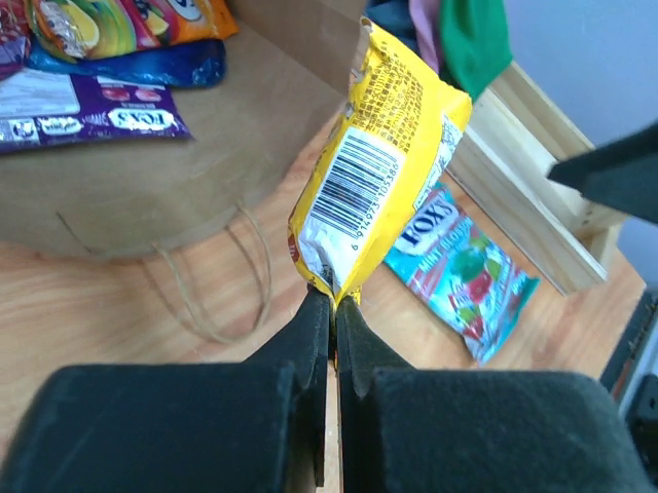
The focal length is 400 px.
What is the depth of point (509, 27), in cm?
61.8
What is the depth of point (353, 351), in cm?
8.9
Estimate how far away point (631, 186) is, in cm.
20.4
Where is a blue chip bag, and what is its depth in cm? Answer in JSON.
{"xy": [465, 277], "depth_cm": 38.8}
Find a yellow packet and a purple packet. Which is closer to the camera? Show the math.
Yellow packet: pixel (396, 134), depth ≈ 12.8 cm
Purple packet: pixel (46, 108), depth ≈ 27.2 cm
Compare the depths: 12.8 < 27.2
Closer to the camera: yellow packet
